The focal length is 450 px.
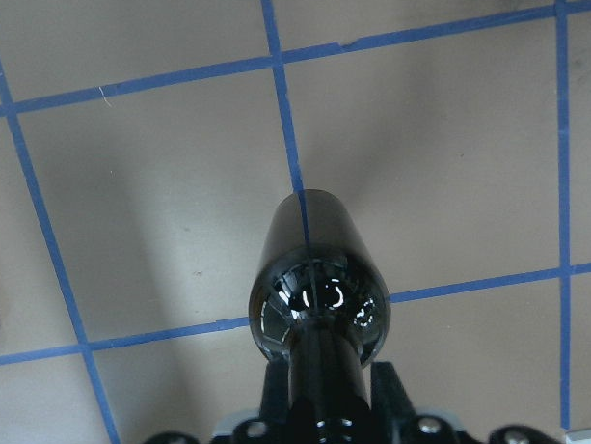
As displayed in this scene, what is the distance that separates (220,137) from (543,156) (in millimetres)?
294

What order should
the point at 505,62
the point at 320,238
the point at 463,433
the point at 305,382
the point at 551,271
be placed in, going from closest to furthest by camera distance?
the point at 463,433 → the point at 305,382 → the point at 320,238 → the point at 505,62 → the point at 551,271

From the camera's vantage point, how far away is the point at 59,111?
394 mm

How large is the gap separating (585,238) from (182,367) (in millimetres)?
418

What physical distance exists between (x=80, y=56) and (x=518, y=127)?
0.388 m

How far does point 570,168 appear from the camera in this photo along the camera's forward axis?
40.6 cm

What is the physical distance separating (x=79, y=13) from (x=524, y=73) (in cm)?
38.3

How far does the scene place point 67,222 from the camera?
1.380ft

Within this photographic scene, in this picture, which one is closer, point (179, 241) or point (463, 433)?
point (463, 433)

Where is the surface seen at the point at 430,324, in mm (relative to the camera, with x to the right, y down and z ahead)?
(136, 103, 447)

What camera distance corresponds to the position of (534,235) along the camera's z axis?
1.387 feet

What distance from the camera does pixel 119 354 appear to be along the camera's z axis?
0.457 metres

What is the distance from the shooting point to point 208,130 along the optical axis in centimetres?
39.8

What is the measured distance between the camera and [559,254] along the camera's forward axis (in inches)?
16.83

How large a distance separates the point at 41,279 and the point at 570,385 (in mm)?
550

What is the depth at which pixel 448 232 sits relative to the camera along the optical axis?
16.61 inches

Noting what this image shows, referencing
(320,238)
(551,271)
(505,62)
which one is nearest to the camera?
(320,238)

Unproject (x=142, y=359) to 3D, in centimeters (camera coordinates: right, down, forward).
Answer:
(-15.7, 14.1, 45.8)

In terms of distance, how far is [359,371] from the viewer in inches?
6.53

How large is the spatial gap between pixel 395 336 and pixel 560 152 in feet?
0.763

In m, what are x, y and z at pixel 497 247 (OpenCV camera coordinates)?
(0.194, 0.025, 0.426)

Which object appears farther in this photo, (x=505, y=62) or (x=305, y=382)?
(x=505, y=62)

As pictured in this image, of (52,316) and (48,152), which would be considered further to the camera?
(52,316)
